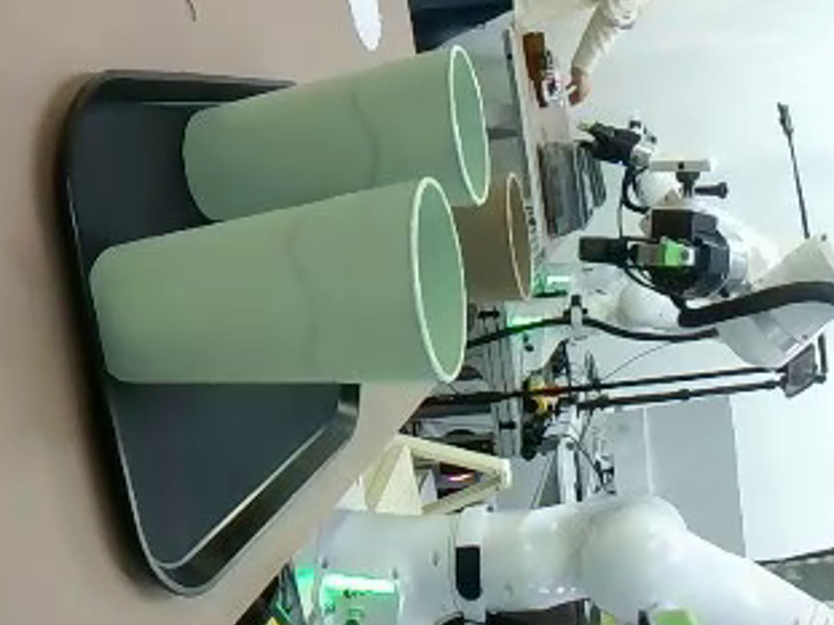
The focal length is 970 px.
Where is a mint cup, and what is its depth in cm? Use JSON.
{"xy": [336, 291], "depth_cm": 36.8}
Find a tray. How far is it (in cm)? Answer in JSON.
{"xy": [205, 465], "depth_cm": 52.7}
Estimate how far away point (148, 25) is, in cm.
51.8
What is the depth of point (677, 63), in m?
3.840
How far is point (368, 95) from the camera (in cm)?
46.7
